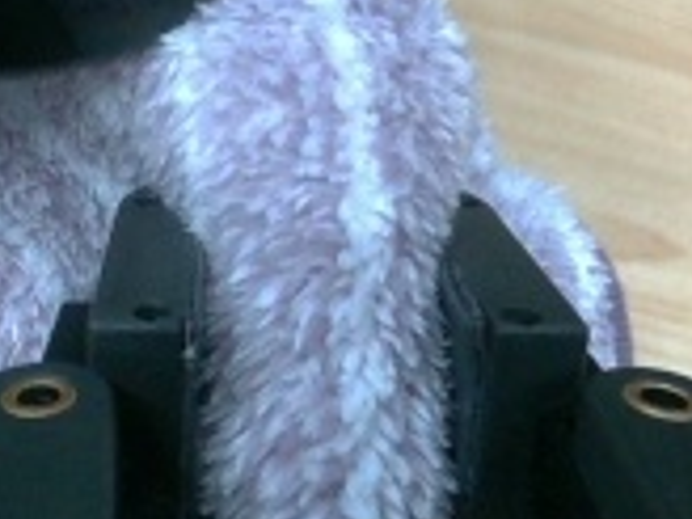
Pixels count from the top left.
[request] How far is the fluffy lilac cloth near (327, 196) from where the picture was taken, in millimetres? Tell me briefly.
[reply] Roughly 93 mm.
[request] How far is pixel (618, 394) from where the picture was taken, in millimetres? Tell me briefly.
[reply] Roughly 76 mm.
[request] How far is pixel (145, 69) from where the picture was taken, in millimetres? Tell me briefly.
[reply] Roughly 102 mm.
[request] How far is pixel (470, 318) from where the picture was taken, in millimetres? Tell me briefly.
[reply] Roughly 85 mm.
